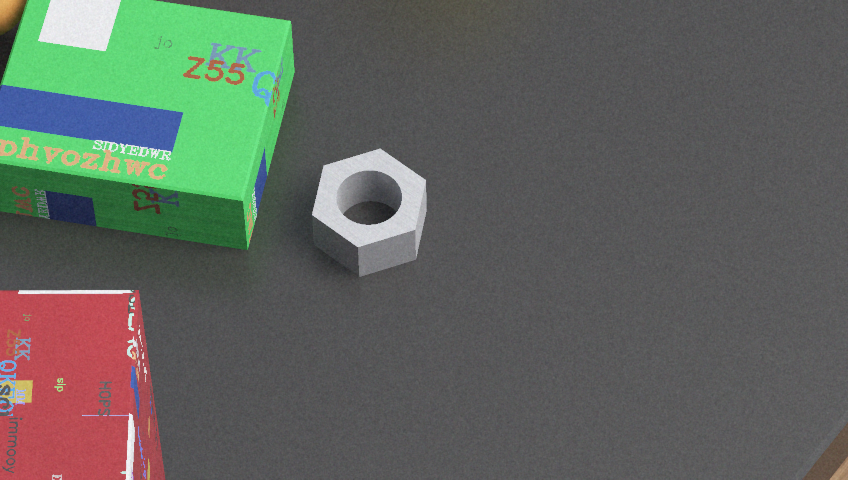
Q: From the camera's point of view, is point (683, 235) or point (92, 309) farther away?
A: point (683, 235)
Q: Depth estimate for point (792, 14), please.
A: roughly 1196 mm
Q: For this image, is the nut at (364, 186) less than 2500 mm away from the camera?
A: yes
